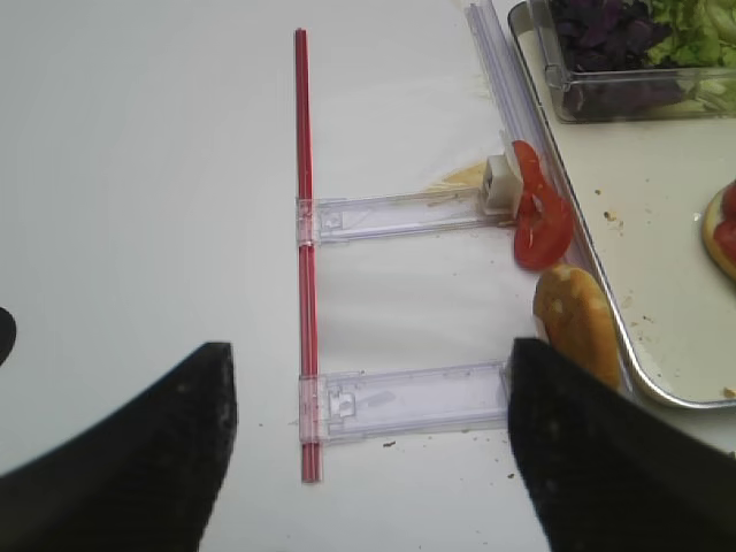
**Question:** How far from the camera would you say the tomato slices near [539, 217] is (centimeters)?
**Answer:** 37.6 cm

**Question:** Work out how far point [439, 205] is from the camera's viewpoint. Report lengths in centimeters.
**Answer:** 41.2 cm

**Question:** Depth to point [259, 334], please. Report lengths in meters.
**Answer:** 0.365 m

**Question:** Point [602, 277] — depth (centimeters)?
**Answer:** 34.9 cm

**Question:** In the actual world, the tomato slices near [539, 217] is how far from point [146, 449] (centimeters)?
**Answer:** 33.5 cm

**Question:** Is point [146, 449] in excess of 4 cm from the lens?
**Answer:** Yes

